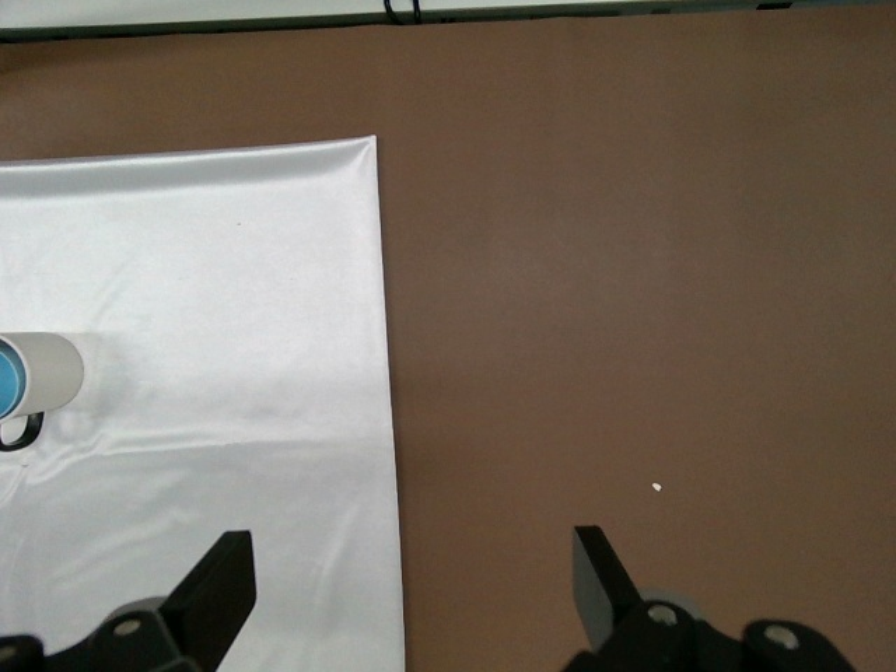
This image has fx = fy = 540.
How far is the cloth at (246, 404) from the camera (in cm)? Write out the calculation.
Physical span: about 37.2 cm
Edge pixels: (67, 404), (389, 404)
Apparent span = 389 - 67 = 322 px
Distance = focal length * physical span / apparent span = 540 * 37.2 / 322 = 62.4 cm
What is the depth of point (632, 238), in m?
0.61
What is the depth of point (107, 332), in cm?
61.4
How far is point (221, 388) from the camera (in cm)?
61.6
